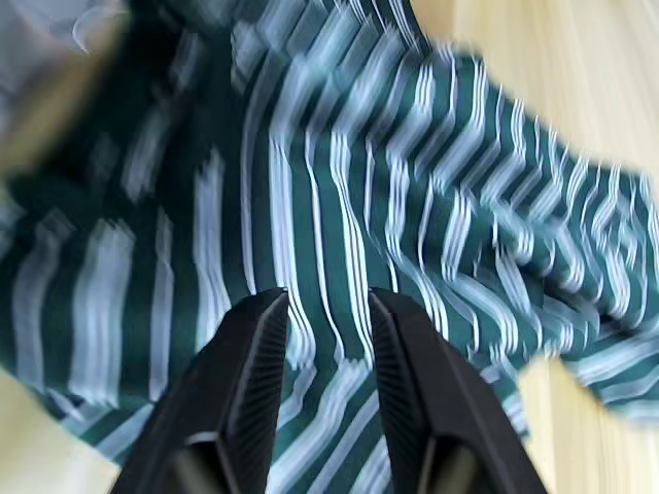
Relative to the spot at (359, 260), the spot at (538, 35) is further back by 17.6 cm.
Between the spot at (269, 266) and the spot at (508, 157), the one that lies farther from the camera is the spot at (508, 157).
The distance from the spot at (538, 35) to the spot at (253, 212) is 40.5 cm.
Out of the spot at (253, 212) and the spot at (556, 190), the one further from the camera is the spot at (556, 190).
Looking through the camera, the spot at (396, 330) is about 7.0 cm away.
